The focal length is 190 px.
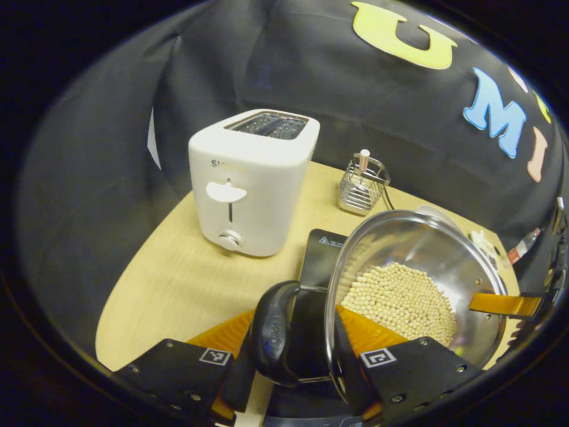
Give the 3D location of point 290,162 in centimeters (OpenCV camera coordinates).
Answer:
(0.5, -5.3, 17.0)

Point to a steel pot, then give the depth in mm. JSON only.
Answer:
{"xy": [424, 255], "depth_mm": 213}

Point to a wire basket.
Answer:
(363, 190)

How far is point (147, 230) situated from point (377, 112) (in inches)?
33.98

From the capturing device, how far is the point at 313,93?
41.1 centimetres

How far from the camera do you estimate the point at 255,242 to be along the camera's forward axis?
0.242 metres

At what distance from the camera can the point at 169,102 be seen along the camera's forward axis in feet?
1.503

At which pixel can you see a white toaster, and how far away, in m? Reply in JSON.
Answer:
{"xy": [252, 178], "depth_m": 0.178}

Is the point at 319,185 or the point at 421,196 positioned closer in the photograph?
the point at 319,185

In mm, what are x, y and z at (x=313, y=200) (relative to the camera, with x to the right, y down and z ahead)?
(61, -33, 401)

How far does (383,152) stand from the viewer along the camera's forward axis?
0.484 m

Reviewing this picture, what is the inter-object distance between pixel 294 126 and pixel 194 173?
17.6 centimetres

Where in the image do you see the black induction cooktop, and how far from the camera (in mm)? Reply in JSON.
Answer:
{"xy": [323, 252], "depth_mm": 233}

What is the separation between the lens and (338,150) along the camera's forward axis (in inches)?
20.45

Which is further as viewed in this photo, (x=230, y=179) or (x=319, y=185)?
(x=319, y=185)

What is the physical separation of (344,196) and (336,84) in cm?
35.0

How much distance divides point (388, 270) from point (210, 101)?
66.1cm

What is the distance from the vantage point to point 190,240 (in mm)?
271

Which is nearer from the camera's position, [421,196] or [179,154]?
[421,196]

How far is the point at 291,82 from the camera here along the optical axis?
39.8 centimetres

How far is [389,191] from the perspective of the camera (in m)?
0.499
